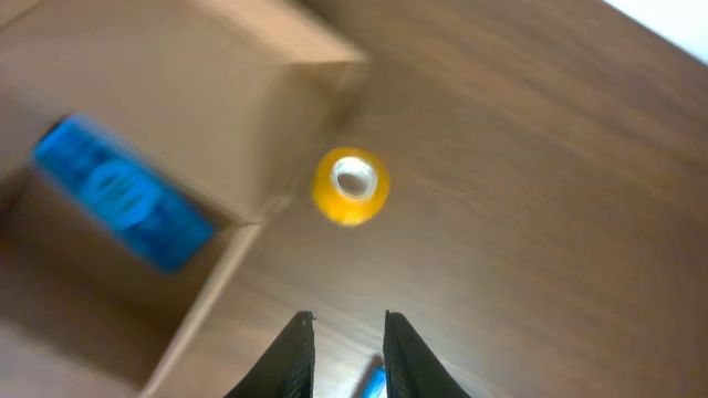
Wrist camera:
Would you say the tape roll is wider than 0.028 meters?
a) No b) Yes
b
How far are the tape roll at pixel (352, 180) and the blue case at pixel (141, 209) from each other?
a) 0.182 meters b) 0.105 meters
a
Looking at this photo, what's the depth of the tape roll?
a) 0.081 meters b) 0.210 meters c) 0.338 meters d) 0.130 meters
c
